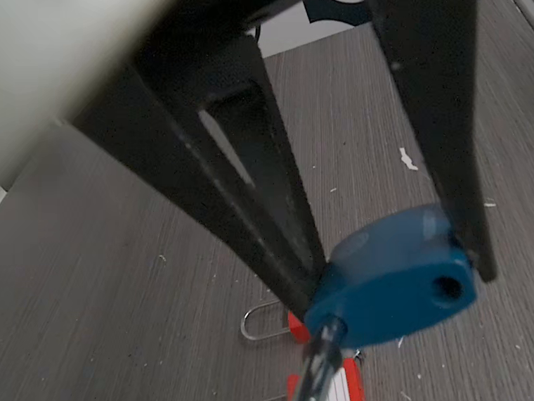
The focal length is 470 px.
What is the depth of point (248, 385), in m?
0.329
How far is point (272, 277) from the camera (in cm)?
10.9
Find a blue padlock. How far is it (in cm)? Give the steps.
Pixel: (395, 283)
Edges: (305, 312), (462, 250)
Size in the image = sqrt((462 - 305)**2 + (312 - 250)**2) = 169 px
True size ~ 3.7 cm
Depth = focal length * true size / size in the image = 470 * 3.7 / 169 = 10.3 cm
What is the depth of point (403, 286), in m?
0.099
